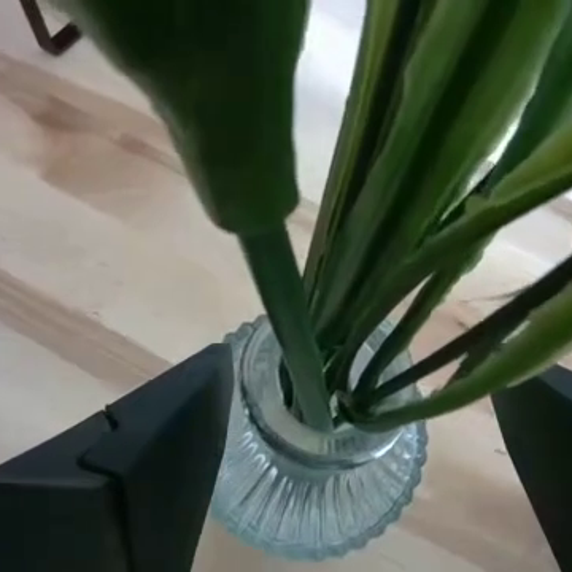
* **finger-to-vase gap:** 0.03 m
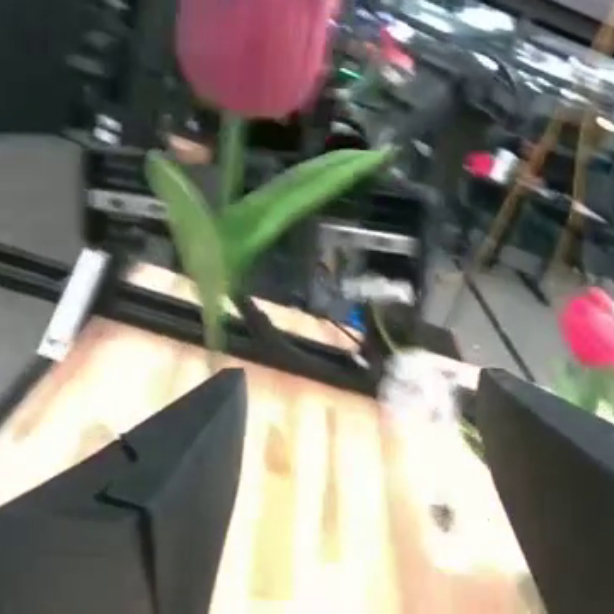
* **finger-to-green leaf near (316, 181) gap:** 0.14 m
